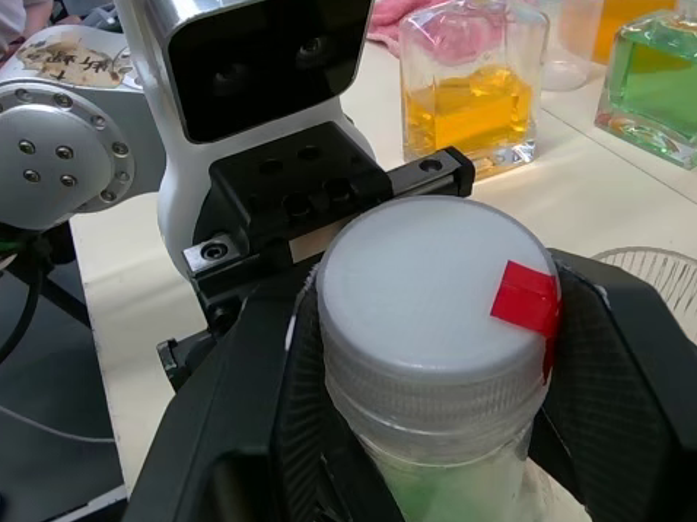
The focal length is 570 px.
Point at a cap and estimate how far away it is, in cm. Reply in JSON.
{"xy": [436, 381], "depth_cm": 7.7}
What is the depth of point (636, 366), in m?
0.06
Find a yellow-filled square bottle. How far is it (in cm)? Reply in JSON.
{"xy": [471, 47], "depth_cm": 37.9}
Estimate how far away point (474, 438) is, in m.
0.09
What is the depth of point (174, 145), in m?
0.13
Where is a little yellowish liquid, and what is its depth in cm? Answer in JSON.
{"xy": [479, 113], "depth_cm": 39.8}
